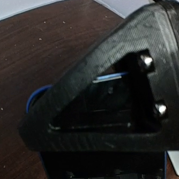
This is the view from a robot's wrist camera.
Checking: how far is the spot at pixel x=167, y=57 from my camera right now? Tell me briefly. -> It's about 62 millimeters away.
Determine whether the spot at pixel x=18, y=107 is positioned farther from the camera than the spot at pixel x=56, y=120. Return a boolean. -> true
Out of the spot at pixel x=170, y=96 and the spot at pixel x=57, y=161, which is closer in? Tell me briefly. -> The spot at pixel x=170, y=96 is the nearer one.
distance camera the spot at pixel x=42, y=148
Tell me briefly. -> 78 millimeters from the camera.
